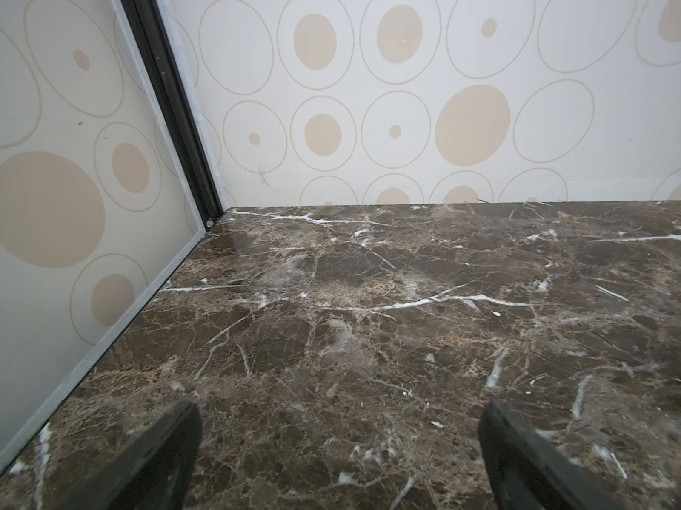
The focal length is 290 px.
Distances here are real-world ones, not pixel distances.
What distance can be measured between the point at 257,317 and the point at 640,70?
55.8 cm

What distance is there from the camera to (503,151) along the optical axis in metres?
0.437

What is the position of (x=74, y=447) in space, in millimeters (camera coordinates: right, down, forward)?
(-187, 127, 200)

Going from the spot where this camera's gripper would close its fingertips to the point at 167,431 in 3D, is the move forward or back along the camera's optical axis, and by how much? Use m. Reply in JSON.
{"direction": "back", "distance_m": 0.017}

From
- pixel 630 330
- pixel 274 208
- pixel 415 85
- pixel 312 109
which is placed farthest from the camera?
pixel 274 208

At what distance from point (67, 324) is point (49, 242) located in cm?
8.0

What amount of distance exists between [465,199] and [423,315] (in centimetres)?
28.2

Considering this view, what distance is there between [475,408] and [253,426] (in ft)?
0.519

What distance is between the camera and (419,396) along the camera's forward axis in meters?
0.212

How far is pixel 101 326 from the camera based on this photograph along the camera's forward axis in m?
0.329

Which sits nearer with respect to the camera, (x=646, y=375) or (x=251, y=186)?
(x=646, y=375)

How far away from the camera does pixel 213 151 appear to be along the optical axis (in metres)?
0.473

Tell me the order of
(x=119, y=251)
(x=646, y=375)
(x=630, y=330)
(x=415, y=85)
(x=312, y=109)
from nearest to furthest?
(x=646, y=375) → (x=630, y=330) → (x=119, y=251) → (x=415, y=85) → (x=312, y=109)

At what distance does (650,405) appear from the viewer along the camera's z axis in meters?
0.195

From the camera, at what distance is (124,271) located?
1.176 ft

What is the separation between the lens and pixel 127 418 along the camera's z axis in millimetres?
214

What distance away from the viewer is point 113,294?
34.4 cm

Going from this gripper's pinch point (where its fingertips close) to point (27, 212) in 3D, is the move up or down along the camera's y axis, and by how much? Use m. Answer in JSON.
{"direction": "up", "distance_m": 0.086}

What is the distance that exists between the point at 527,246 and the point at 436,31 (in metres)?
0.280

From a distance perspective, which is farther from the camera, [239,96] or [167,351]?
[239,96]

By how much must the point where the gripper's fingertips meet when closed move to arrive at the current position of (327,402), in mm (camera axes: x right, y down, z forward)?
(-10, 52, 117)

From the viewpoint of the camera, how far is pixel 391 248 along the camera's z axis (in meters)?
0.360

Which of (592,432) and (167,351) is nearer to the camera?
(592,432)

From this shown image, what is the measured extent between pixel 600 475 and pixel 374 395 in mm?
138

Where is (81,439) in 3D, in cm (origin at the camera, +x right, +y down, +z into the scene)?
(-18.6, 12.4, 20.4)

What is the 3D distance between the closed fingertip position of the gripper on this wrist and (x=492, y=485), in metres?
0.052

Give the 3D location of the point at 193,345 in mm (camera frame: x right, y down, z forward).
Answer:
(-135, 78, 263)
